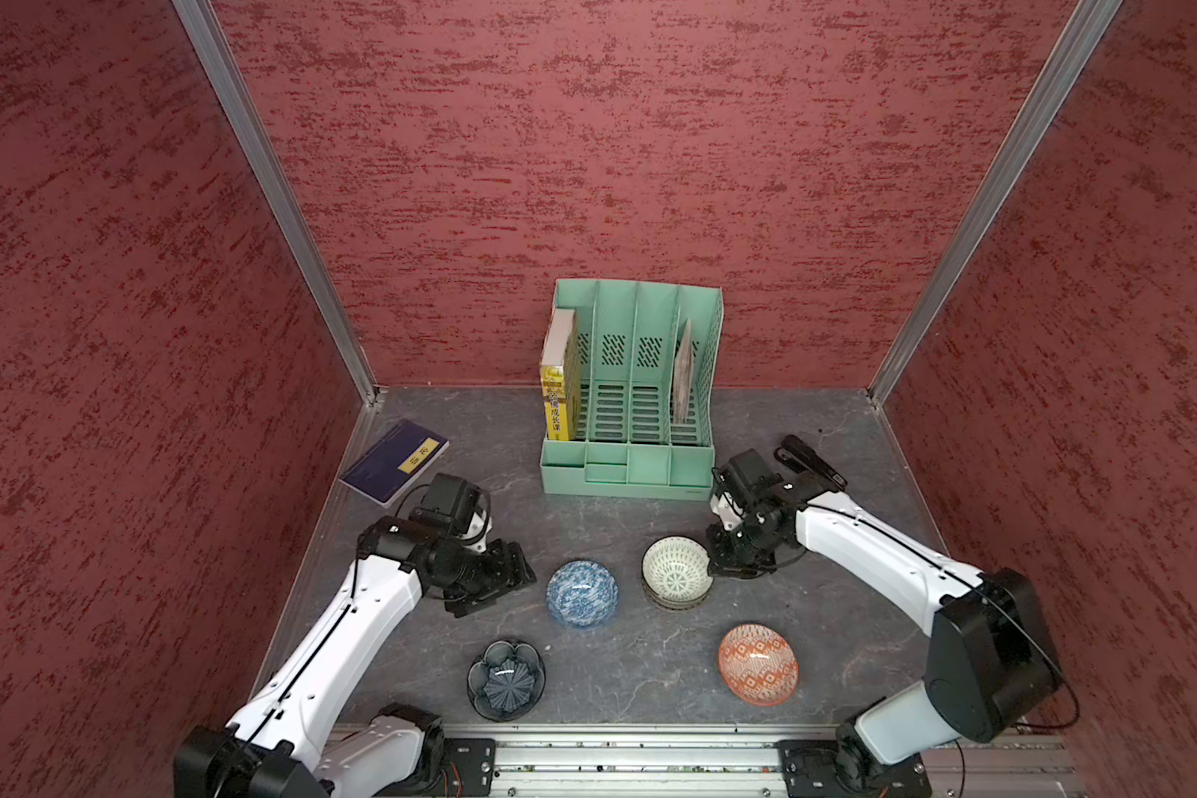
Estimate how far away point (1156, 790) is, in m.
0.647
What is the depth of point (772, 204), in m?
0.930
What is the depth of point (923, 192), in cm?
91.8
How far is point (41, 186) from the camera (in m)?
0.533
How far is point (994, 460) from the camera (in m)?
0.910
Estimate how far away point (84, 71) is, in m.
0.578
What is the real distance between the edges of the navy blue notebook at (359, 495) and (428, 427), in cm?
19.8
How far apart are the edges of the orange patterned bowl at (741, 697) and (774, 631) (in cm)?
11.2
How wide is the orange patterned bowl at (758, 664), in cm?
12.1
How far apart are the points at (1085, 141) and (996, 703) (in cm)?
78.9
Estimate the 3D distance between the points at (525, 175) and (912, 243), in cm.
71.4
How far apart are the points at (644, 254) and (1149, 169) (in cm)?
69.1
